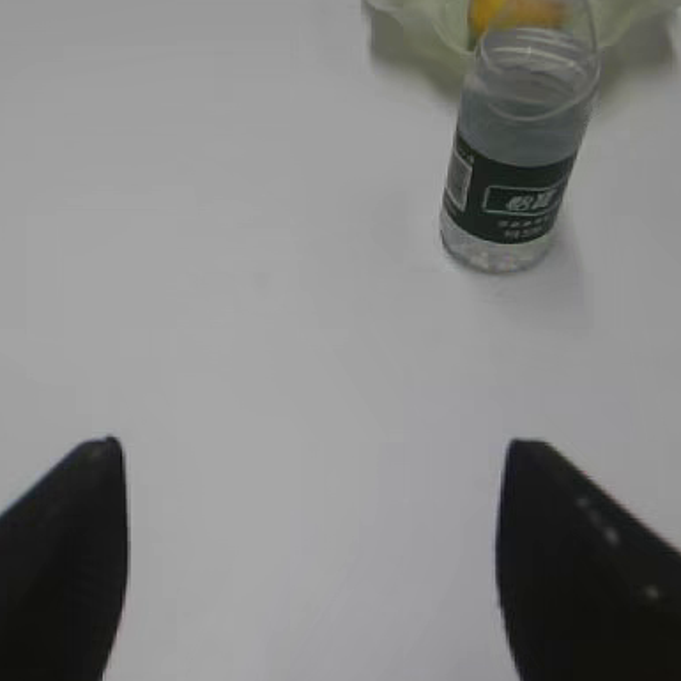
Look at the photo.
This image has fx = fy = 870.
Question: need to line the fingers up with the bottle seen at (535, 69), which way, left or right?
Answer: right

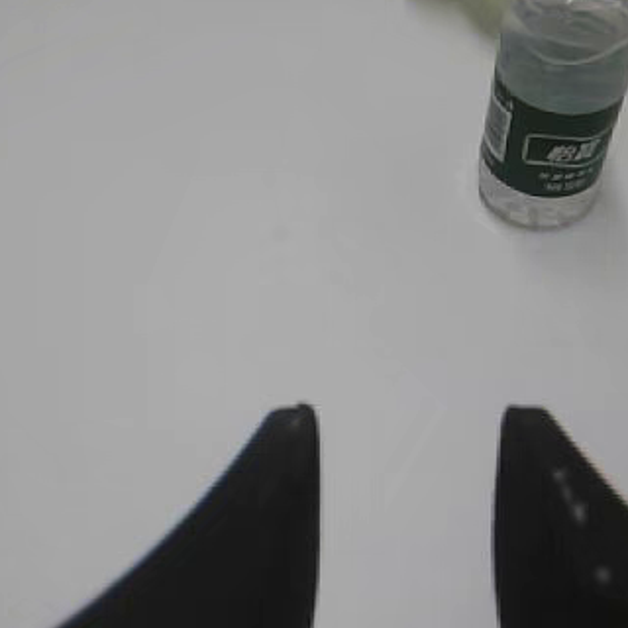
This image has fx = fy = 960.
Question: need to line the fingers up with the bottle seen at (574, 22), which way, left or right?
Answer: right

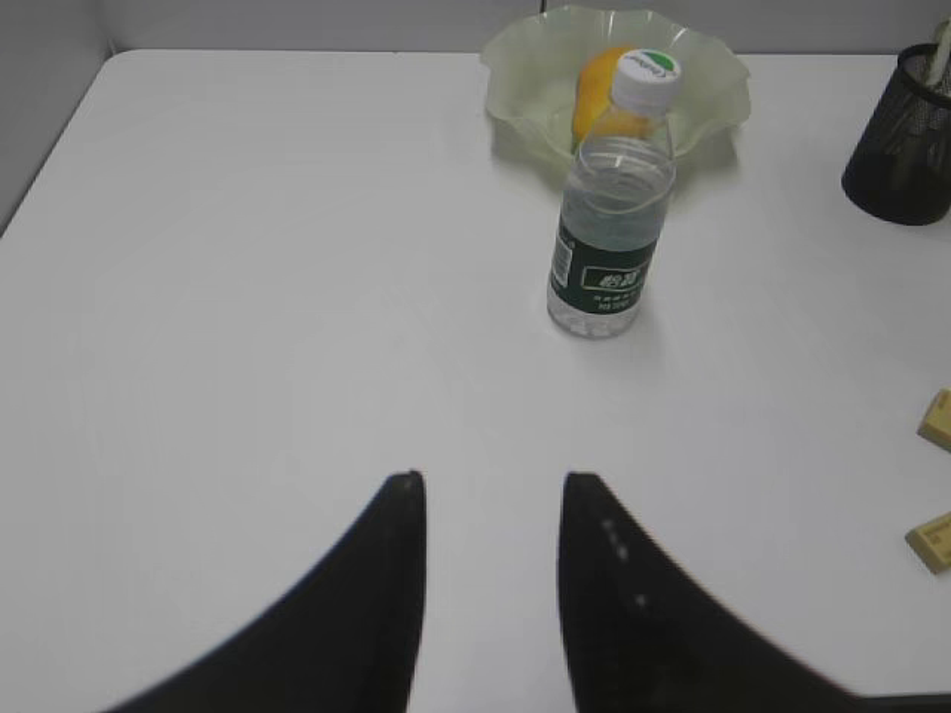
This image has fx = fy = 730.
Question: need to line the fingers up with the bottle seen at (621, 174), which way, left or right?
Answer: right

